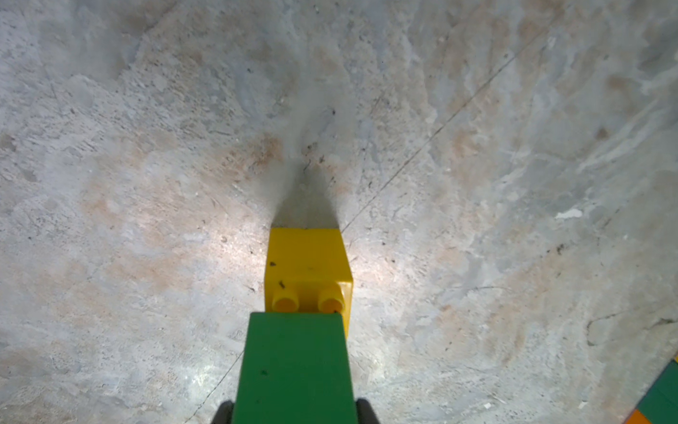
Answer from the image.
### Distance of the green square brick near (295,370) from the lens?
About 4 in.

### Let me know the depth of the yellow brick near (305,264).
About 5 in.

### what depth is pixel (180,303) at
About 6 in.

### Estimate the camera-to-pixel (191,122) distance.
About 5 in.

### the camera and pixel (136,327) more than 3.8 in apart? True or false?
True.

